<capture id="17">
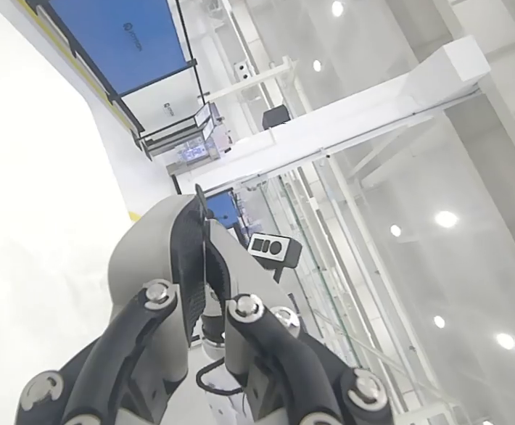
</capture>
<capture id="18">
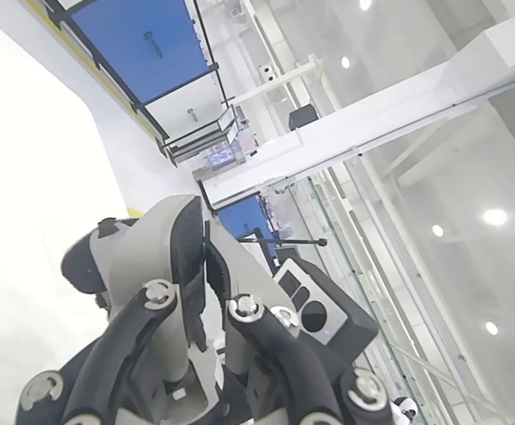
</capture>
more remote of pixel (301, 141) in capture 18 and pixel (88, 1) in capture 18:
pixel (301, 141) in capture 18
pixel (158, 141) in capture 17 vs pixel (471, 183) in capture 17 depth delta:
0.5 m
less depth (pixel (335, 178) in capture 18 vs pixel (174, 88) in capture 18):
pixel (174, 88) in capture 18
